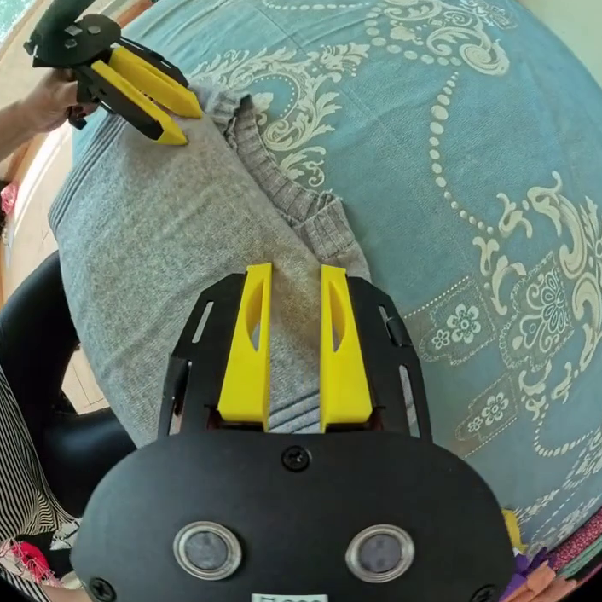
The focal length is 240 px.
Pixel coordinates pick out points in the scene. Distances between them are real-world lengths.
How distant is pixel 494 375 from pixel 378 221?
18.1 cm

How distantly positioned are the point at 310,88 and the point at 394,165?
0.120m

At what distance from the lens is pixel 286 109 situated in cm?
18.5

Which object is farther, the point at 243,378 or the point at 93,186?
the point at 93,186

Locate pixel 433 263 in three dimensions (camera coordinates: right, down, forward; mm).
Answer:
(110, -28, 178)

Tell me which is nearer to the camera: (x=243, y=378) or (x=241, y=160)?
(x=243, y=378)

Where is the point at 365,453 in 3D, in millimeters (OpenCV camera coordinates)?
(15, 36, 50)

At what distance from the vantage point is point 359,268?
17.2 cm

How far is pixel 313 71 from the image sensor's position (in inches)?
6.86

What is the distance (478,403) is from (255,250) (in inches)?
9.57

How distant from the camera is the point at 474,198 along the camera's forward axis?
16.3 cm

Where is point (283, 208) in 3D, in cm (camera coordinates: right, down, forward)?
(-1.4, -7.5, 18.4)

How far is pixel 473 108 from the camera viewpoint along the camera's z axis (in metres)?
0.148

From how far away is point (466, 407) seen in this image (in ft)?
0.593

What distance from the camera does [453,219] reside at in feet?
0.558

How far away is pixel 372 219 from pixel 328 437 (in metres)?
0.173

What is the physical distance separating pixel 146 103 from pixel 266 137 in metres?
0.115

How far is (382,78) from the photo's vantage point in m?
0.163

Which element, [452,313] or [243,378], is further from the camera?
[452,313]

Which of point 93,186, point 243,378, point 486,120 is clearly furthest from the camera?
point 93,186

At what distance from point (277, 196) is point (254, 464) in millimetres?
186

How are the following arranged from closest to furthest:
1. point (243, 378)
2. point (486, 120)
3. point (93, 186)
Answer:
point (243, 378) → point (486, 120) → point (93, 186)

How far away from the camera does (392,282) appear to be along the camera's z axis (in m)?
0.185
